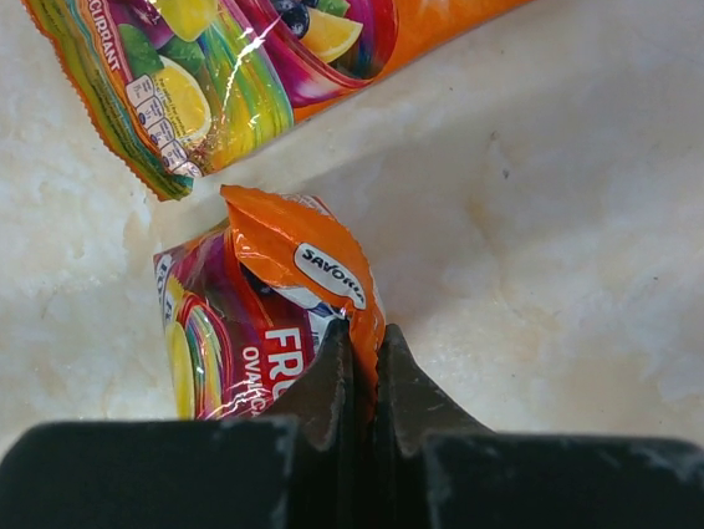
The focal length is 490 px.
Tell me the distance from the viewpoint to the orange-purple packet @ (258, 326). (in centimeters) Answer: 15 cm
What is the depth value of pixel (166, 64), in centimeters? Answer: 16 cm
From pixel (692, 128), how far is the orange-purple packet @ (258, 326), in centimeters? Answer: 16 cm
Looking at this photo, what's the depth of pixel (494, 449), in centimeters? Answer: 3 cm
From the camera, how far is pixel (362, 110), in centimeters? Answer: 18 cm
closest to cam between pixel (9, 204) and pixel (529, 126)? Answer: pixel (529, 126)
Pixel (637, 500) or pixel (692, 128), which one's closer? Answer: pixel (637, 500)
